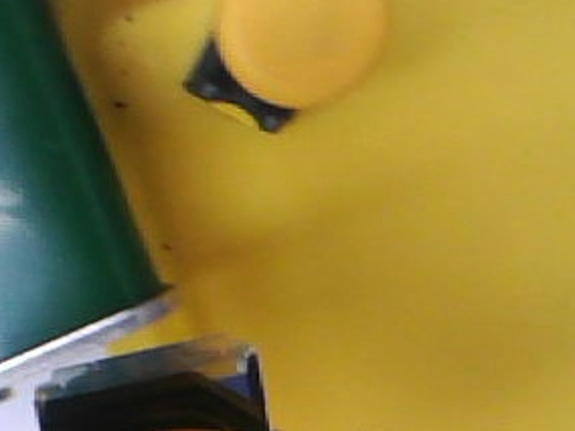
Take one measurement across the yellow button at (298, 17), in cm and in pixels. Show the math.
Physical size ≈ 3.7 cm
Endpoints: (220, 4), (386, 32)
Size in the image = √((386 − 220)² + (32 − 4)²) = 168 px
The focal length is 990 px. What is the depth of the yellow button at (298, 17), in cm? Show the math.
Depth = focal length × physical size / size in the image = 990 × 3.7 / 168 = 21.8 cm
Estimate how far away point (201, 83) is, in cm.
25.1
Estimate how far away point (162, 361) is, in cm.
12.9
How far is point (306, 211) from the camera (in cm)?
29.3
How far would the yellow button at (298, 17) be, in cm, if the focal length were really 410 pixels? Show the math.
Depth = focal length × physical size / size in the image = 410 × 3.7 / 168 = 9.0 cm
